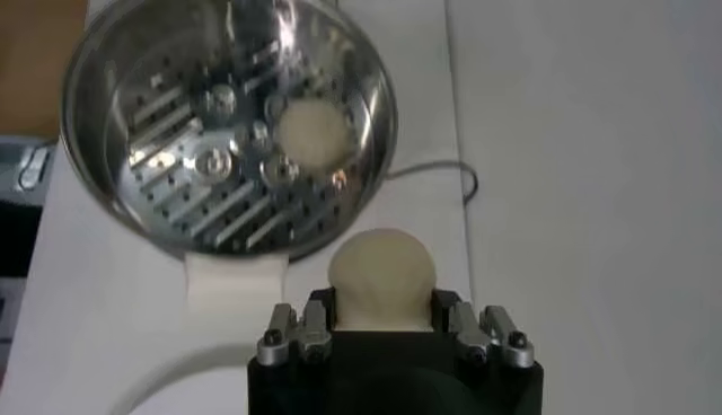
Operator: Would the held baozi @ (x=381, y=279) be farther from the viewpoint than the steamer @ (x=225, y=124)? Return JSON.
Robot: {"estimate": false}
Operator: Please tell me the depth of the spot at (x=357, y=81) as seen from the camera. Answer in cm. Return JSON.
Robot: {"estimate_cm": 41.7}
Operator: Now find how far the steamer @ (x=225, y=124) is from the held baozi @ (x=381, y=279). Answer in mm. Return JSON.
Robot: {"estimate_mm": 290}
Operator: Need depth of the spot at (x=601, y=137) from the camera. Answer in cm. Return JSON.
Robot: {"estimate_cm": 72.5}
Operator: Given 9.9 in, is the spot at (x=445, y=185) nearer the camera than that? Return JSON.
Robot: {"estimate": false}
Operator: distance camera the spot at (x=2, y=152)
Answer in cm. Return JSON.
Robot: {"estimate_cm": 95.4}
